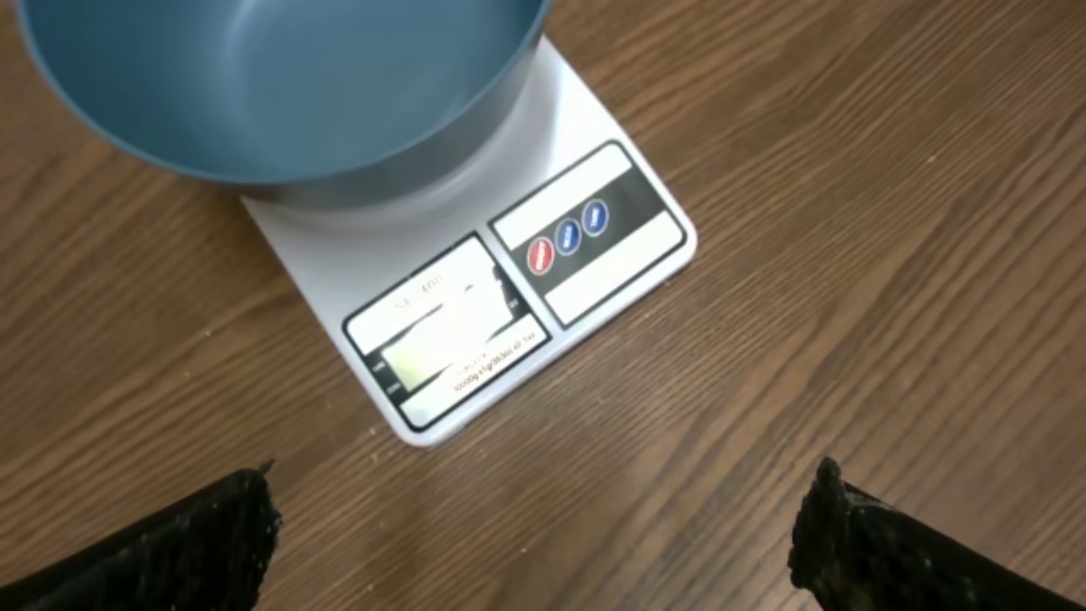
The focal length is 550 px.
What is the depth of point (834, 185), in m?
0.258
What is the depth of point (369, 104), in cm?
22.9
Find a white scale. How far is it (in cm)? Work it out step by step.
Position in the image: (462, 279)
Endpoints: (330, 331), (623, 132)
Apparent span = sqrt((623 - 330)^2 + (331 - 132)^2) = 354 px
Actual span: about 15.0 cm
Depth = focal length * actual span / apparent span = 550 * 15.0 / 354 = 23.3 cm
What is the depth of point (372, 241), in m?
0.229
